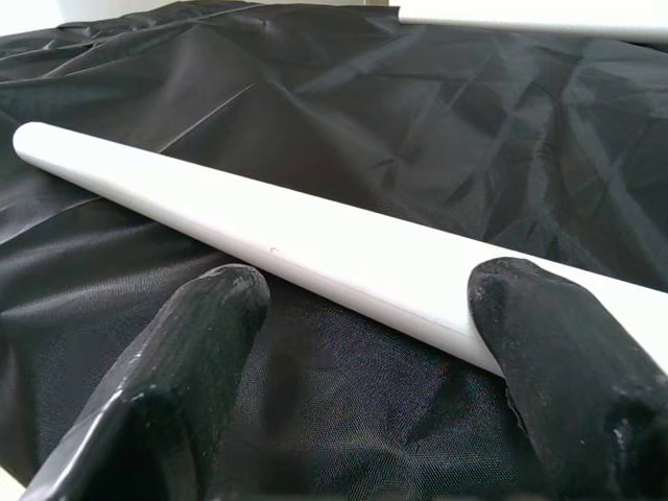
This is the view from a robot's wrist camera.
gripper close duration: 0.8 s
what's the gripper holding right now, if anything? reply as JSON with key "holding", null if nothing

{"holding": null}

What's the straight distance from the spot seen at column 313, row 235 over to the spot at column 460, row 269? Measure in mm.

45

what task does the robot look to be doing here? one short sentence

It seems to be lining up to pick up a long white rod from a black cloth.

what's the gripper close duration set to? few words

0.8 s

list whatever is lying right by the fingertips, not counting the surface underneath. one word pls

Rod

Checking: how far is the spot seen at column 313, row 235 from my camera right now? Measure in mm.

130

